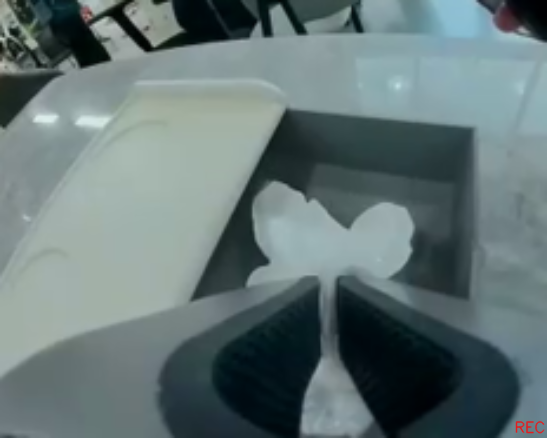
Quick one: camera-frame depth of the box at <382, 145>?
~15.5 centimeters
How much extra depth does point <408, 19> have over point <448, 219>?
~135.0 centimeters
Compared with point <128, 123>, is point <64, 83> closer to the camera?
No
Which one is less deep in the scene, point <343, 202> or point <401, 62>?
Point <343, 202>
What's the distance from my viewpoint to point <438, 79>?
~21.0 centimeters
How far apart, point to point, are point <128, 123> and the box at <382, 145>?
~17.9 centimeters
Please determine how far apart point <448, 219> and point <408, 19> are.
~210.0 centimeters
